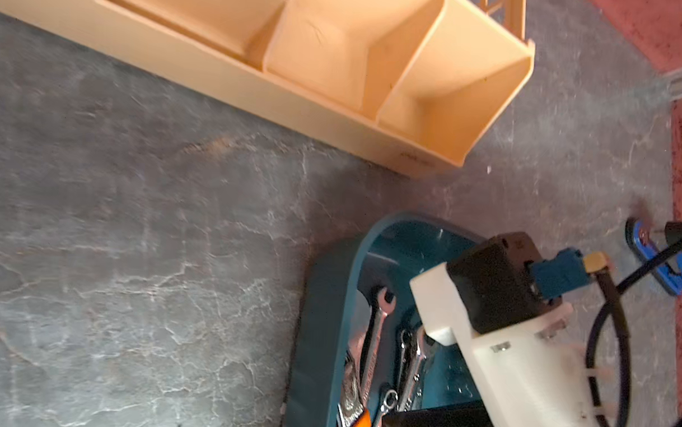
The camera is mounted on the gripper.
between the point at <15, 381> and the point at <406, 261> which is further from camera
The point at <406, 261>
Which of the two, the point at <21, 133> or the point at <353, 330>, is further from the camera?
The point at <353, 330>
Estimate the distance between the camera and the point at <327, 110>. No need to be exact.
0.23 metres
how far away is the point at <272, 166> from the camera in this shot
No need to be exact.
0.25 metres
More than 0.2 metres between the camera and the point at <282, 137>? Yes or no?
Yes
